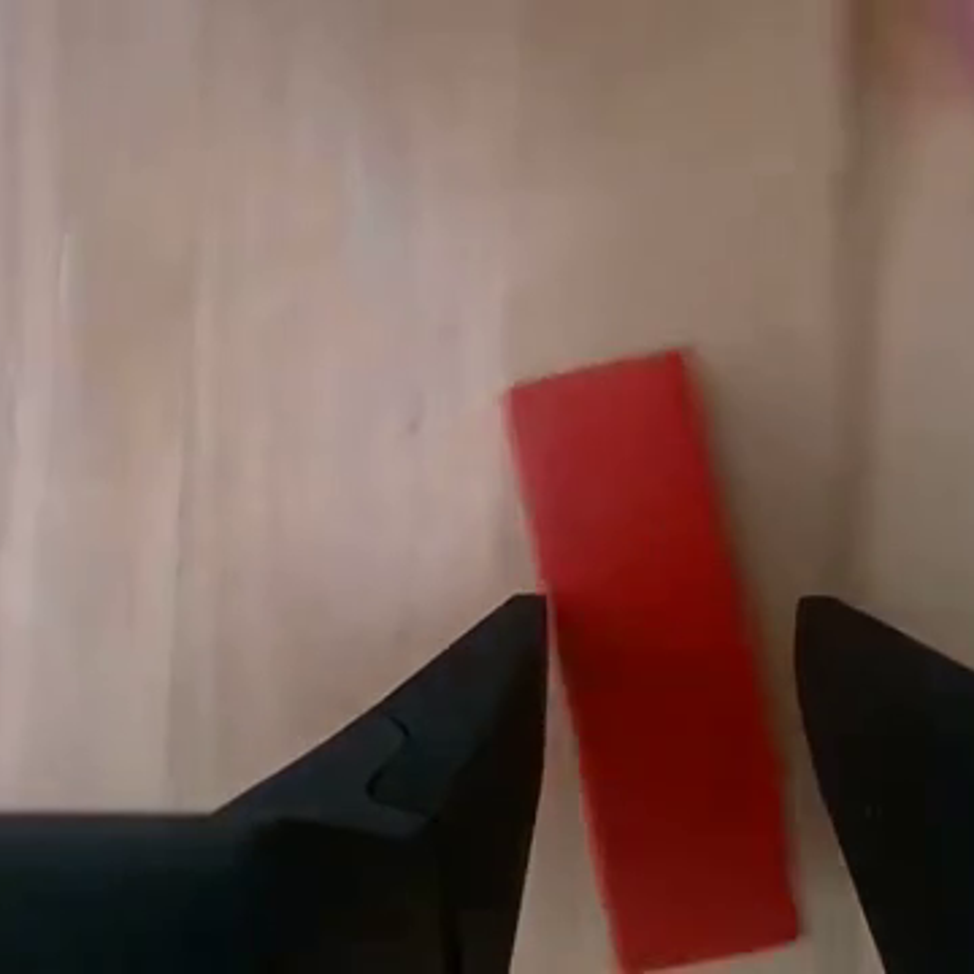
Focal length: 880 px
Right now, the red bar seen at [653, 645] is 0.2 cm from the gripper tips.
